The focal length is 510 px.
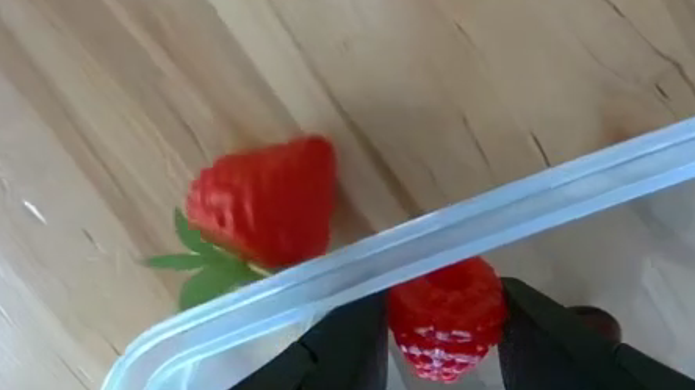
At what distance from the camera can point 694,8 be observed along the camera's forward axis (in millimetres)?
109

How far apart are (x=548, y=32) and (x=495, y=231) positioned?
52 mm

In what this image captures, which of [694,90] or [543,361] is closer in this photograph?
[543,361]

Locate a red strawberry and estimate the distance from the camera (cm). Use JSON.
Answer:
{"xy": [445, 318], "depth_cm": 9.1}

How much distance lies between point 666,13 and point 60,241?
0.16 m

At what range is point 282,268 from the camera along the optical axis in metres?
0.10

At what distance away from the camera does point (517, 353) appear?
8.7 cm

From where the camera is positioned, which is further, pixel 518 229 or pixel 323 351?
pixel 518 229

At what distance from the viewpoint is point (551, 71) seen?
116mm

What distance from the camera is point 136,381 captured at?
0.370 ft

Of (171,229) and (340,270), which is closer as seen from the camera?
(340,270)

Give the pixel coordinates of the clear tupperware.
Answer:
[587,179]

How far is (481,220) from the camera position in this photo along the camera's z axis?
9.7 centimetres

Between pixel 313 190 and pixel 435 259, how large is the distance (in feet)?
0.10

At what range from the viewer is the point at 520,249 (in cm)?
12.2

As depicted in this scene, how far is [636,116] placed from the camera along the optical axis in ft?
0.38

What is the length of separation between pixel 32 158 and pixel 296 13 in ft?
0.26

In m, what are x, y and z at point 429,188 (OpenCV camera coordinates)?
(0.021, -0.002, 0.125)

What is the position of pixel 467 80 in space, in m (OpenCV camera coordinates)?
(0.029, -0.027, 0.120)
